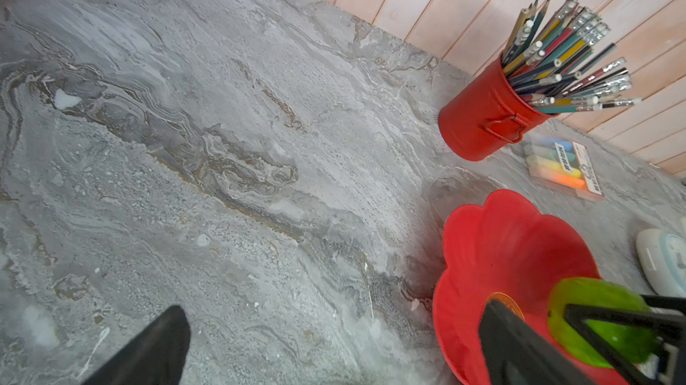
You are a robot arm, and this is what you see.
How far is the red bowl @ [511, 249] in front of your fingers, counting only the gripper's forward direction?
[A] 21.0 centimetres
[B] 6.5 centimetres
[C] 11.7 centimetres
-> [A] 21.0 centimetres
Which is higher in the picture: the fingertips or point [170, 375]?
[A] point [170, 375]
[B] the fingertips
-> [B] the fingertips
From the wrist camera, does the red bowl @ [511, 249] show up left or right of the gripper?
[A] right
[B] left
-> [A] right
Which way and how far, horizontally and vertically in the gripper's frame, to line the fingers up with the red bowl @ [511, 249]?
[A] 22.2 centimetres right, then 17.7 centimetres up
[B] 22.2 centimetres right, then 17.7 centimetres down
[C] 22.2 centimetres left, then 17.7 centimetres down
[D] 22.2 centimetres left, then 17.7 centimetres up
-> [B] 22.2 centimetres right, then 17.7 centimetres down
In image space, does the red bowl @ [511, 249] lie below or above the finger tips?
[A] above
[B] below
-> [A] above
